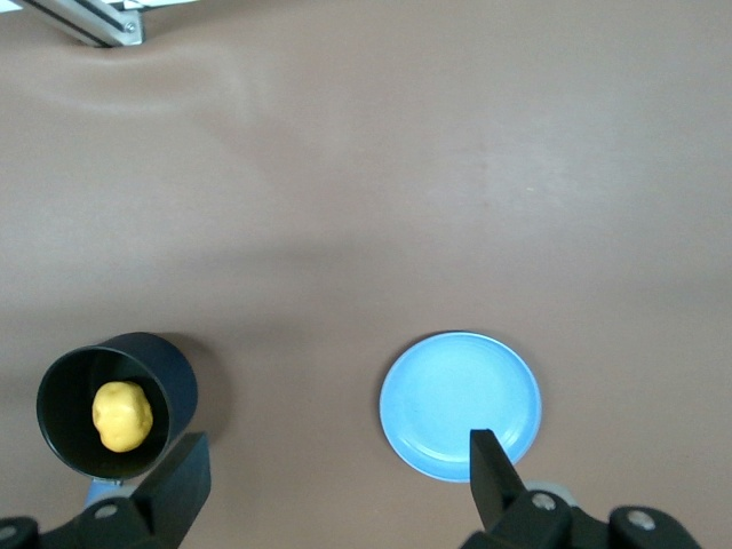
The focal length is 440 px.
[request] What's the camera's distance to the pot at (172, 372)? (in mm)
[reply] 544
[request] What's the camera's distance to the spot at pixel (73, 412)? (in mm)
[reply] 569
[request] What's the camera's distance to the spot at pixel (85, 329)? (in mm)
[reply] 599
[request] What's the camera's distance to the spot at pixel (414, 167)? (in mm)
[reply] 535
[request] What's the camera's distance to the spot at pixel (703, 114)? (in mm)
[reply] 501
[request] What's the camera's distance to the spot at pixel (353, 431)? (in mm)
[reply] 587
